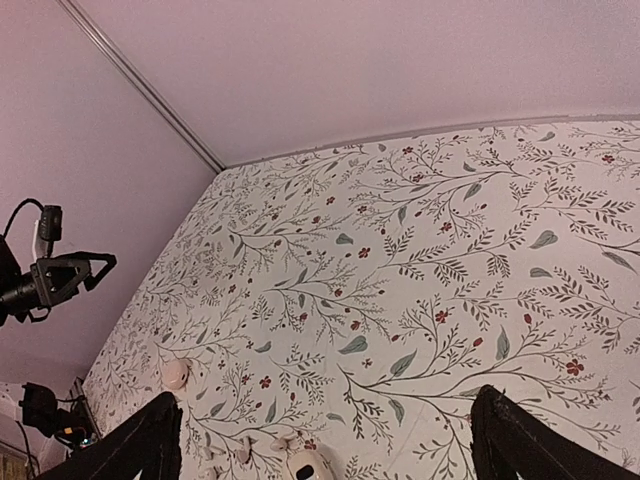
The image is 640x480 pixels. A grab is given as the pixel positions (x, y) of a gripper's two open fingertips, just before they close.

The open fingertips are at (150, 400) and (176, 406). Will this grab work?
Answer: No

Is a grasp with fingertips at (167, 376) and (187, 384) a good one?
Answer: Yes

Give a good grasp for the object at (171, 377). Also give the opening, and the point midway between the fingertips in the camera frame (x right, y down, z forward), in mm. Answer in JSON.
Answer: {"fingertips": [[170, 395], [188, 356]], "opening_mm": 68, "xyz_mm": [-217, 211, 463]}

